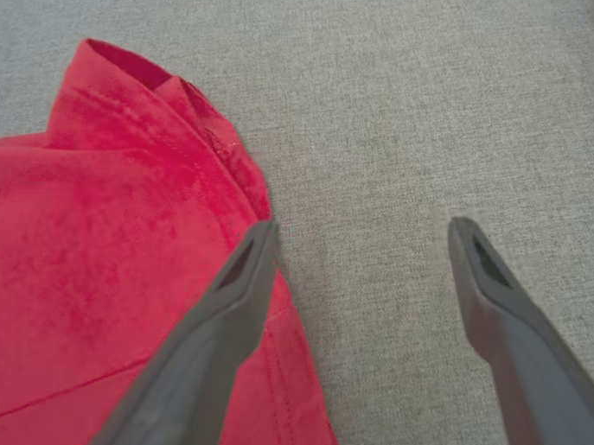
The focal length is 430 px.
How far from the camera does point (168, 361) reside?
75 mm

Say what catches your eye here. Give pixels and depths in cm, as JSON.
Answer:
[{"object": "red cloth", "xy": [41, 239], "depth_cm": 17.9}]

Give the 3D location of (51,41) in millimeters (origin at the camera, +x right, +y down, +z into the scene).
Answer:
(-140, -106, 273)

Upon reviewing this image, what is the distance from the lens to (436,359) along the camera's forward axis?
0.149 meters

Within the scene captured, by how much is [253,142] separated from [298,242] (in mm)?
56

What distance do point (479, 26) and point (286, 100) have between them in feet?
0.362

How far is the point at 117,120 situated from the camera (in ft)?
0.612

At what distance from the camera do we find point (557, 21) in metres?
0.204

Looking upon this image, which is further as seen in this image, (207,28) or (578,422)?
(207,28)

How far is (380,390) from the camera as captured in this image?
15.0 centimetres

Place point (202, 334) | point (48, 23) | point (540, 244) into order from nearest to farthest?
point (202, 334), point (540, 244), point (48, 23)

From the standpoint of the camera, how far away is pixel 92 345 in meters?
0.169

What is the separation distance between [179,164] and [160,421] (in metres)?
0.133

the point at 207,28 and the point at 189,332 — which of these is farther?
the point at 207,28

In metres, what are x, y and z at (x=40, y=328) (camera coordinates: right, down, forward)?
(-0.091, 0.038, 0.171)

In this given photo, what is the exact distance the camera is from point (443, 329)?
15.3 centimetres

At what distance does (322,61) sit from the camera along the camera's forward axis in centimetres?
22.0

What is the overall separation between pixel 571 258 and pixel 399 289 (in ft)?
0.230
